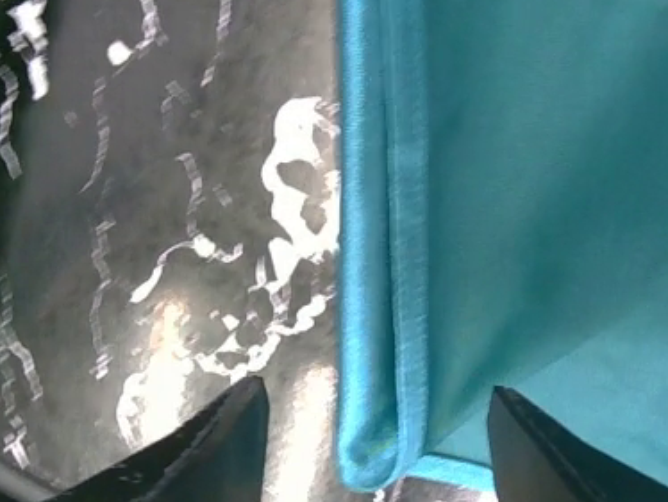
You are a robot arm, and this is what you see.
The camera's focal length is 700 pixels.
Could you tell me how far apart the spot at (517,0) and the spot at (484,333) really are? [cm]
8.0 centimetres
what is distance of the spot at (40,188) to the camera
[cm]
23.4 centimetres
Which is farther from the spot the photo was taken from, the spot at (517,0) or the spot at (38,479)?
The spot at (38,479)
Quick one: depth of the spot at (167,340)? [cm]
23.7 centimetres
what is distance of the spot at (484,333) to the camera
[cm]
18.0 centimetres
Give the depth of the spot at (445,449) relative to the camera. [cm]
20.0 centimetres
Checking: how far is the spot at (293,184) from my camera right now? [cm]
19.1 centimetres
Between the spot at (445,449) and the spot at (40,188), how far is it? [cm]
15.3 centimetres
